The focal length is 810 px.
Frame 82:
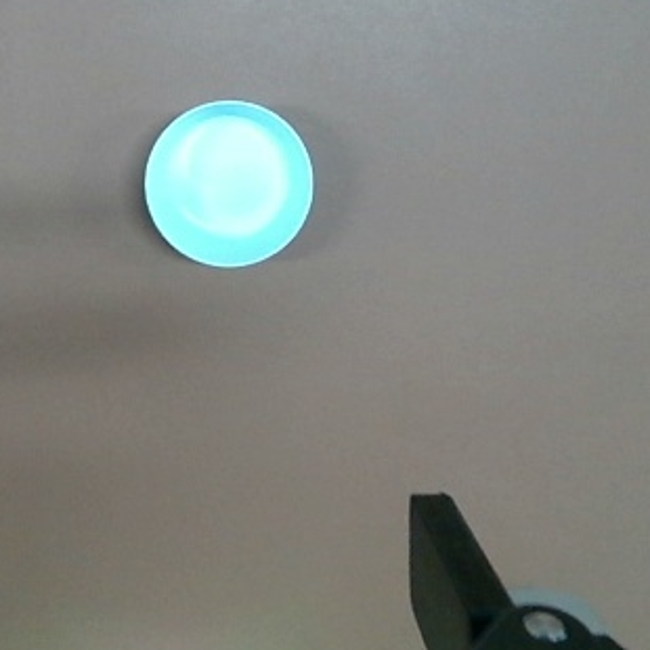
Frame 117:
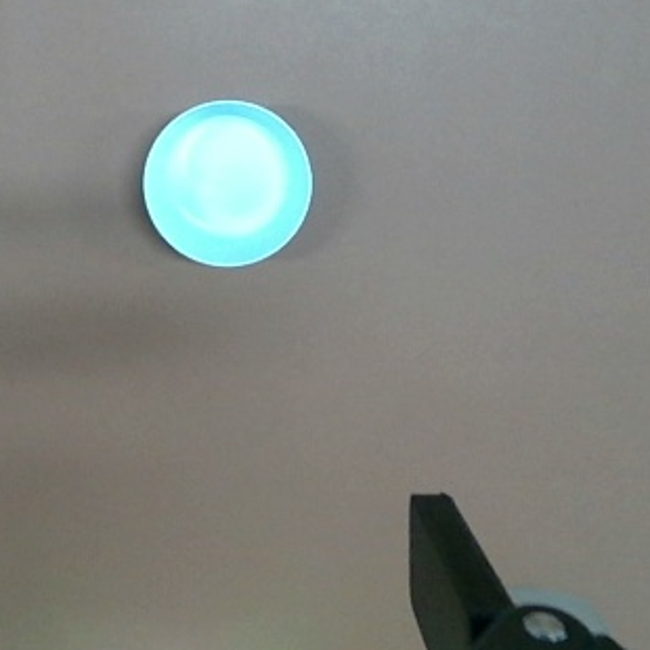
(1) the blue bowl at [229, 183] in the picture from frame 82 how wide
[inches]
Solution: 4.8
